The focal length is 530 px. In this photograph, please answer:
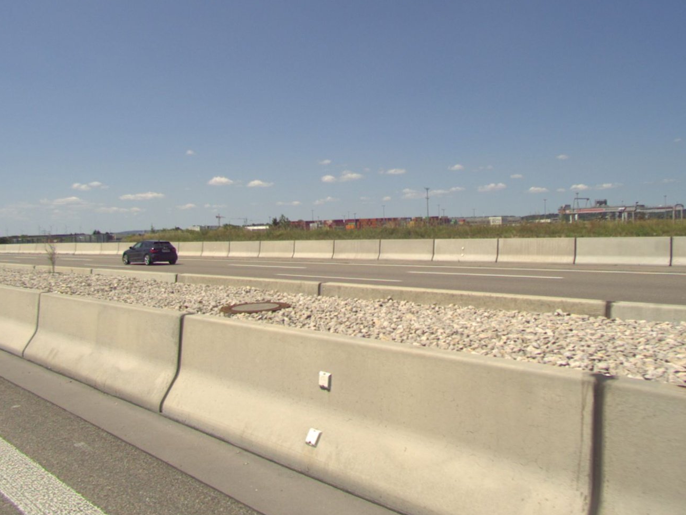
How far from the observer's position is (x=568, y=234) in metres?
25.5

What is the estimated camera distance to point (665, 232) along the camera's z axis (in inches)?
901

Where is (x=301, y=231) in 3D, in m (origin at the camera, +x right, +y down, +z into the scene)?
(-3.15, -1.94, 39.97)

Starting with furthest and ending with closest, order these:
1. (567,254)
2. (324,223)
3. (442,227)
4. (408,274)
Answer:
(324,223) → (442,227) → (567,254) → (408,274)

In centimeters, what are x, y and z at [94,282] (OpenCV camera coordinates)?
(-444, 43, 947)

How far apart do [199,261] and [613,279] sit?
20.7 metres

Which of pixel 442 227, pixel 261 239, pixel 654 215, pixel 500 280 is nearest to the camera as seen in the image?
pixel 500 280

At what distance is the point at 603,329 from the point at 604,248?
19673 mm

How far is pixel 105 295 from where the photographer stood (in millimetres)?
7460

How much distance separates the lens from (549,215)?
27275 mm

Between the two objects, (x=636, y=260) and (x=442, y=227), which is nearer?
(x=636, y=260)

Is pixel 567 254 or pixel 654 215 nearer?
pixel 567 254

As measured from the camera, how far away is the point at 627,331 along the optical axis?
387 cm

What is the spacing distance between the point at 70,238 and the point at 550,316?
74.8 meters

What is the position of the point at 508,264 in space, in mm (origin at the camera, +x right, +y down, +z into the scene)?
(7471, 275, 23707)

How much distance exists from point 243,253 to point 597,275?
25.4m

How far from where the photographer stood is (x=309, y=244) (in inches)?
1307

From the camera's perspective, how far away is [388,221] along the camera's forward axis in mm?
33619

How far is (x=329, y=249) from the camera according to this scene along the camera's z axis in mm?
31935

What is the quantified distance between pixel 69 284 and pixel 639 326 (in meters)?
8.52

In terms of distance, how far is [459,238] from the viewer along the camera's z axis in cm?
2936

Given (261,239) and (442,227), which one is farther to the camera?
(261,239)

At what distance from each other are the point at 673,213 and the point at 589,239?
201 inches
